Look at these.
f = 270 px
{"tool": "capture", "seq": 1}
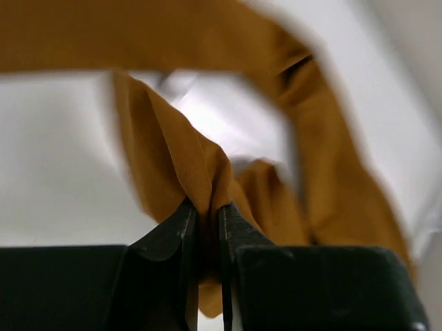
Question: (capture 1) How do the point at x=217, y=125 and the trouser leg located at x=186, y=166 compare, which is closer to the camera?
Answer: trouser leg located at x=186, y=166

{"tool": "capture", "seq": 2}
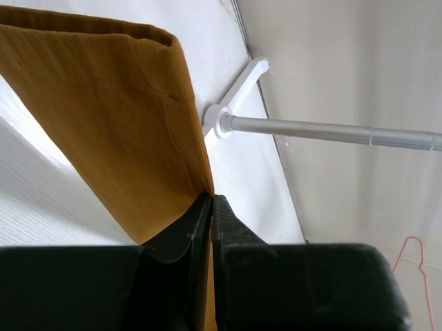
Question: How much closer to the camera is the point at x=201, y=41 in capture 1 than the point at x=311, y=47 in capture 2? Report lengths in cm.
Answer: 15.9

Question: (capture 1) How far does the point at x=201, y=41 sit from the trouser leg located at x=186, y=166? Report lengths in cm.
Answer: 26.9

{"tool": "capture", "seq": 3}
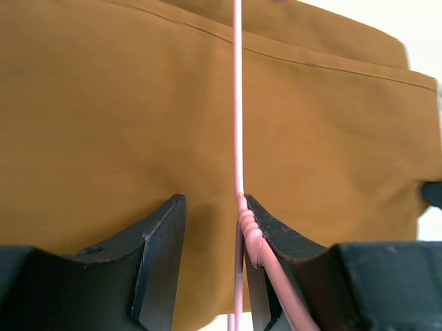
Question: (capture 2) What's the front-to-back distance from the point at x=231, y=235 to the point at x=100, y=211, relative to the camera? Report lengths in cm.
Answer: 24.5

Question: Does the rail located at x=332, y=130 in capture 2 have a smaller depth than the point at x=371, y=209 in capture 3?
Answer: No

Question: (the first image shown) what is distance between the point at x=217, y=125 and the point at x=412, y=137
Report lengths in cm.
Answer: 52.6

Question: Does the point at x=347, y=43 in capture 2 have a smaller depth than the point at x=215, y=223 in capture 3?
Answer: No

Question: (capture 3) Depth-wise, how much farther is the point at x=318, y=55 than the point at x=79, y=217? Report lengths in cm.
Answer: 7.9

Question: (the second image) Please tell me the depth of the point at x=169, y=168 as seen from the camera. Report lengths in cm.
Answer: 16.1

